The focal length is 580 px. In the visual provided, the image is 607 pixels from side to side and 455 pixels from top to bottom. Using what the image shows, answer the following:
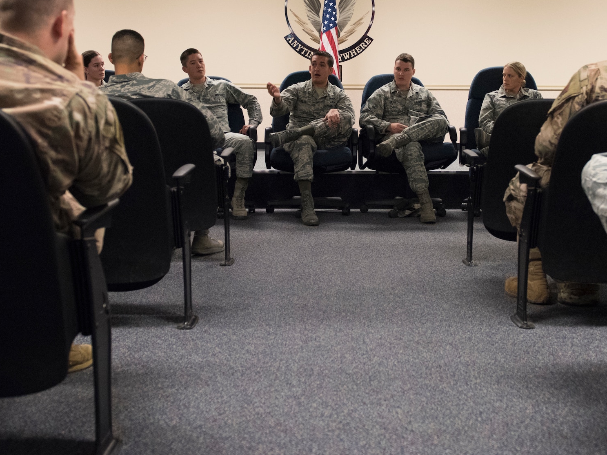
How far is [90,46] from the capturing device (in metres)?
6.69

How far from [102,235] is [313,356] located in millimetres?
717

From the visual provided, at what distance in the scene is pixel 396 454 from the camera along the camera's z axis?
49.4 inches

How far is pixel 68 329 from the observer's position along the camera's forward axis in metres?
1.10

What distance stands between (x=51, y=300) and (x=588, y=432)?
1170 mm

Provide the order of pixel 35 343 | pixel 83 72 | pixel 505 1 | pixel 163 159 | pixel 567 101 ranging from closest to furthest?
pixel 35 343 → pixel 83 72 → pixel 567 101 → pixel 163 159 → pixel 505 1

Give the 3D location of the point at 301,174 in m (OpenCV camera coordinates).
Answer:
(-0.01, -0.34, 3.75)

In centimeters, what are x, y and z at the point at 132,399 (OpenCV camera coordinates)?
(-44, 44, 155)

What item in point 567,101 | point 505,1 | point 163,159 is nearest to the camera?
point 567,101

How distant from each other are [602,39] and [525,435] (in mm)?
6523

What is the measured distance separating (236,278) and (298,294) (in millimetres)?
355

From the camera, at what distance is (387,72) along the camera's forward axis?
21.7 ft

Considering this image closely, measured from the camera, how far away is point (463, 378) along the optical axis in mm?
1603

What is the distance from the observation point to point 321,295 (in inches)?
92.1

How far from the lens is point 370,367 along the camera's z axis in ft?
5.55

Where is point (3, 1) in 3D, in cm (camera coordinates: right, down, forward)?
(-60, -45, 119)

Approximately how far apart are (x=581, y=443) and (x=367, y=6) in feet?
19.4

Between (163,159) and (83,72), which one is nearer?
(83,72)

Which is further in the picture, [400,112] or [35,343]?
[400,112]

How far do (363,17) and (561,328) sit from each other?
524 centimetres

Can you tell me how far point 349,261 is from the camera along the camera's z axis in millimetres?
2813

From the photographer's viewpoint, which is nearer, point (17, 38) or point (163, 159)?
point (17, 38)

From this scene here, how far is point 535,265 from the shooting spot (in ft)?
7.33
